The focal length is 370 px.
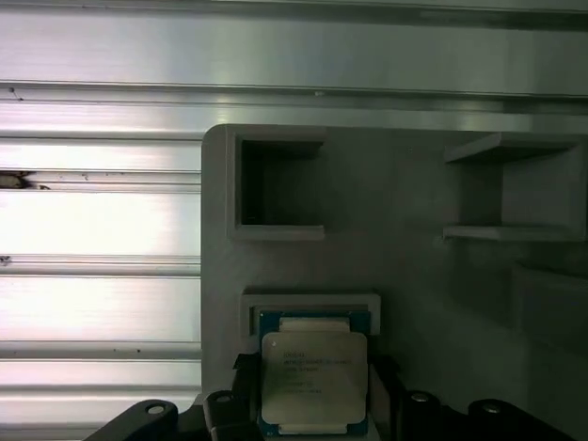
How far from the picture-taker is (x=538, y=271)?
15.9 centimetres

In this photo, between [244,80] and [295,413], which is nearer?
[295,413]

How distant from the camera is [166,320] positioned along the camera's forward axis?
17.3cm

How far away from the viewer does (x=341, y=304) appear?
0.510ft

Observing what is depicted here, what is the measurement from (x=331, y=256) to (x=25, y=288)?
143 millimetres

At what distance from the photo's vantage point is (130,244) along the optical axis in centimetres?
17.1

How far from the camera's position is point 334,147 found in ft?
0.548

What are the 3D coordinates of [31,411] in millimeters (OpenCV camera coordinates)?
(-125, 91, 173)

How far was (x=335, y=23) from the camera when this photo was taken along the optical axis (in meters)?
0.172

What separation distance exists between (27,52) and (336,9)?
0.142m

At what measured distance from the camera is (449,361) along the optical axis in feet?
0.564

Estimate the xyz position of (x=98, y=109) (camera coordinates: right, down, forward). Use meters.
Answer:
(-0.090, -0.051, 0.169)

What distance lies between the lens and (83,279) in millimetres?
171

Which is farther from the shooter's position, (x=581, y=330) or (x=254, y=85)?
(x=254, y=85)

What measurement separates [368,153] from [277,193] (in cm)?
4.5

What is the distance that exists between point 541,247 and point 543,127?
0.058m

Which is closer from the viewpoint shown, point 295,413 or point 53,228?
point 295,413

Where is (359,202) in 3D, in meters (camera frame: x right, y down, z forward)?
(0.030, -0.008, 0.168)

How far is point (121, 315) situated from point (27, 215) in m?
0.063

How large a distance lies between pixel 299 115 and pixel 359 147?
0.032 m

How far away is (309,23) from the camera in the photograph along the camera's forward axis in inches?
6.75
